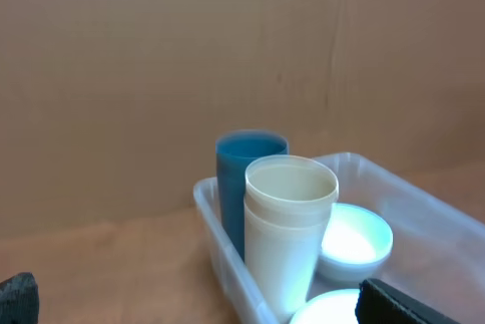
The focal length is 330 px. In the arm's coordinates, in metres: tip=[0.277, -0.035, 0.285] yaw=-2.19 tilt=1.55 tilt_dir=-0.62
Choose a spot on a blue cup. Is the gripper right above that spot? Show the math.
Blue cup: pixel (245, 144)
Where the gripper would land: below the image
Gap right in the image ≈ 0.051 m
Gap up in the image ≈ 0.331 m
Image right, in the arm's axes = (cos(yaw), sin(yaw)) = (cos(-2.19), sin(-2.19)) = (-0.580, -0.814)
Image up, in the arm's axes = (-sin(yaw), cos(yaw)) = (0.814, -0.580)
Move = gap right × image right + gap up × image up = 0.051 × (-0.580, -0.814) + 0.331 × (0.814, -0.580) = (0.240, -0.233) m
New position = tip + move = (0.277, -0.035) + (0.240, -0.233) = (0.517, -0.268) m
Distance to move = √(0.240² + (-0.233)²) = 0.334 m
Lined up (within 0.02 m)? 0.334 ≥ 0.02, so no
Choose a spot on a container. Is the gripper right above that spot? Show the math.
Container: pixel (452, 265)
Where the gripper would land: below the image
Gap right in the image ≈ 0.298 m
Gap up in the image ≈ 0.236 m
Image right, in the arm's axes = (cos(yaw), sin(yaw)) = (cos(-2.19), sin(-2.19)) = (-0.580, -0.814)
Image up, in the arm's axes = (-sin(yaw), cos(yaw)) = (0.814, -0.580)
Move = gap right × image right + gap up × image up = 0.298 × (-0.580, -0.814) + 0.236 × (0.814, -0.580) = (0.019, -0.379) m
New position = tip + move = (0.277, -0.035) + (0.019, -0.379) = (0.296, -0.414) m
Distance to move = √(0.019² + (-0.379)²) = 0.379 m
Lined up (within 0.02 m)? 0.379 ≥ 0.02, so no
